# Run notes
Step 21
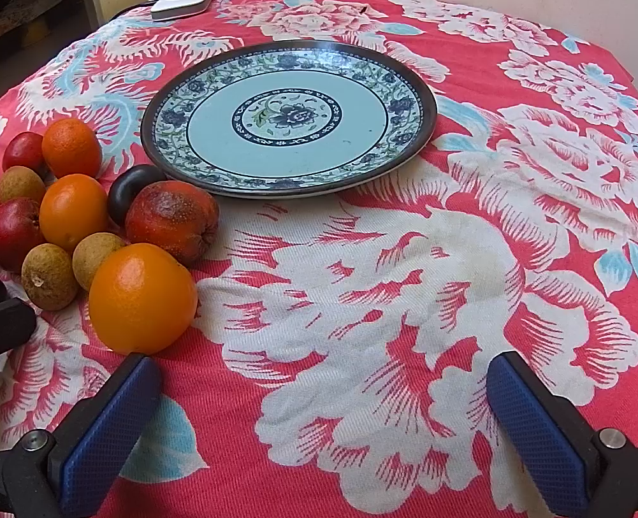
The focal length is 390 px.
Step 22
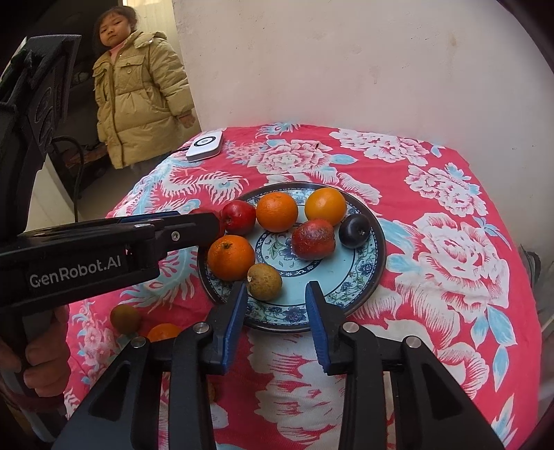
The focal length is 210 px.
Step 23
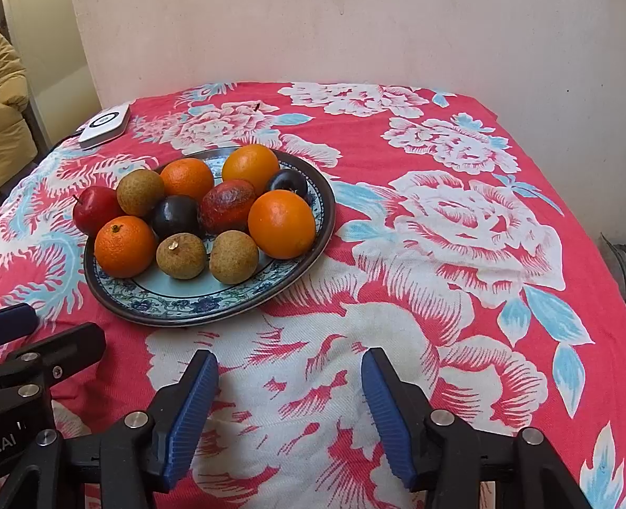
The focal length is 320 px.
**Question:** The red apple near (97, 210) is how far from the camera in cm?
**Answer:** 14.8 cm.

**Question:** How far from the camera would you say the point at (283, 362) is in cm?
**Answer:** 12.4 cm.

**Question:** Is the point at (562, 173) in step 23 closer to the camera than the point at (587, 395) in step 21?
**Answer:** No.

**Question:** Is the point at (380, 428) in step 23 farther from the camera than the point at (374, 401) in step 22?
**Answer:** Yes.

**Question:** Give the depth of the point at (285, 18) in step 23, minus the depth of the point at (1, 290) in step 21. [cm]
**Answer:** 20.3 cm.

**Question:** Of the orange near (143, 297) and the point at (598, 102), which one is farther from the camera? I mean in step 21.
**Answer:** The point at (598, 102).

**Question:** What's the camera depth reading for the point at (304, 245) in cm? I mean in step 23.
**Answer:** 14.7 cm.

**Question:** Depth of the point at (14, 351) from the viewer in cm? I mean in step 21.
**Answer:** 11.4 cm.

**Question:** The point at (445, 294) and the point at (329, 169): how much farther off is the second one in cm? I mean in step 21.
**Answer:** 3.5 cm.

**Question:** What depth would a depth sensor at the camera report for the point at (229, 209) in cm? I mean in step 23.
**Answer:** 15.6 cm.

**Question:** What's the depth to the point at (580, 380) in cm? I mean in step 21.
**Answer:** 10.8 cm.

